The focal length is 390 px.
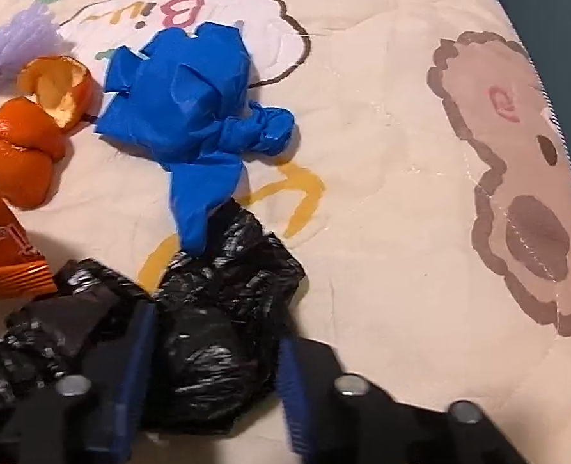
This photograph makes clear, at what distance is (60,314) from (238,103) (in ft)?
0.38

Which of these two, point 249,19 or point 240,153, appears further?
point 249,19

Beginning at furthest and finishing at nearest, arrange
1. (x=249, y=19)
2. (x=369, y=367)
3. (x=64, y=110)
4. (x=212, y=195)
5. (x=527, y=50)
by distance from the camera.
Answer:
(x=527, y=50)
(x=249, y=19)
(x=64, y=110)
(x=212, y=195)
(x=369, y=367)

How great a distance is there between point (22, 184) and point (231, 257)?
117 mm

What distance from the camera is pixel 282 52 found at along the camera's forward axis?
0.20m

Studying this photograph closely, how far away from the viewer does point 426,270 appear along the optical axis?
13.5cm

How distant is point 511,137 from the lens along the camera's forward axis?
165 mm

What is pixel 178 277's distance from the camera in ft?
0.42

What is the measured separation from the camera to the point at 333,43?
0.20 meters

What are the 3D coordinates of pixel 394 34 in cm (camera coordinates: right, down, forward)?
(6.8, -11.2, 20.3)

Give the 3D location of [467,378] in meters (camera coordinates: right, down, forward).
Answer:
(0.062, 0.049, 0.115)

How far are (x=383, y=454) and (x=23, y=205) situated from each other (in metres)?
0.19

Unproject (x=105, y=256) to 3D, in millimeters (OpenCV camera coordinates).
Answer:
(-71, 11, 145)

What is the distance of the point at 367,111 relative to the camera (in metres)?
0.17

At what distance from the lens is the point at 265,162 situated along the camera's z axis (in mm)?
164

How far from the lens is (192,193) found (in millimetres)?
152

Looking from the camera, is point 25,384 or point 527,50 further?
point 527,50

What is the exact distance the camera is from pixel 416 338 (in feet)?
0.40

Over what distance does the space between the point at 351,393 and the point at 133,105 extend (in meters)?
0.16

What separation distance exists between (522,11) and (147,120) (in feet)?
3.60

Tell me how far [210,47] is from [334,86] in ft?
0.21

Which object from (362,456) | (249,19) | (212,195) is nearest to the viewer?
(362,456)
